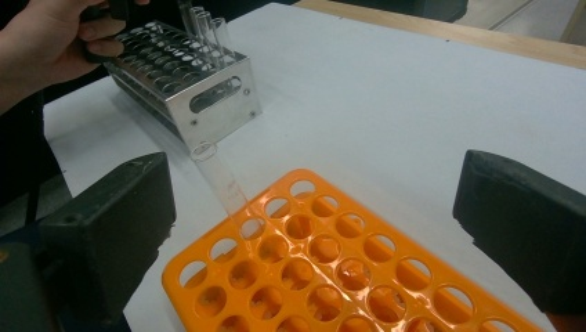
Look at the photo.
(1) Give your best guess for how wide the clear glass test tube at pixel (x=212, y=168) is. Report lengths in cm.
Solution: 1.3 centimetres
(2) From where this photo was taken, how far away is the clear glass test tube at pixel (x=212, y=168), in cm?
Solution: 15.3 centimetres
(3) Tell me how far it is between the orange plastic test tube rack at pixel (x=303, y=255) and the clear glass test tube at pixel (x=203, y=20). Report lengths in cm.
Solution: 26.2 centimetres
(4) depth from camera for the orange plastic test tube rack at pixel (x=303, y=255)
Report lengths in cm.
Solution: 17.7 centimetres
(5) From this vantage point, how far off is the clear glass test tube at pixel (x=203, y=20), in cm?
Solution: 30.9 centimetres
